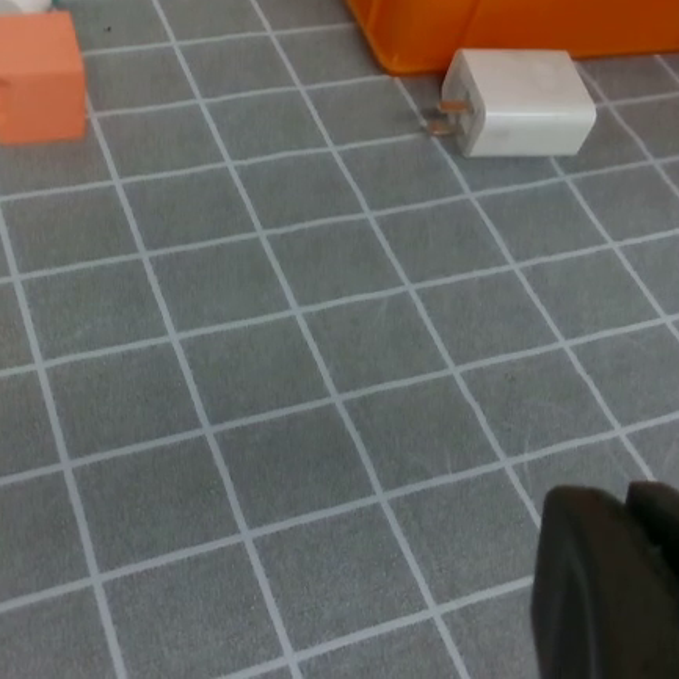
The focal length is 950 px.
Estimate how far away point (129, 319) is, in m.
0.349
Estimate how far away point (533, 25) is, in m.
0.452
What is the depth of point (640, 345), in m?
0.377
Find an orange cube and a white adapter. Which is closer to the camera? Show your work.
Orange cube: pixel (36, 82), depth ≈ 37.0 cm
White adapter: pixel (513, 102), depth ≈ 41.4 cm
Comparison: 37.0 < 41.4
Closer to the camera: orange cube
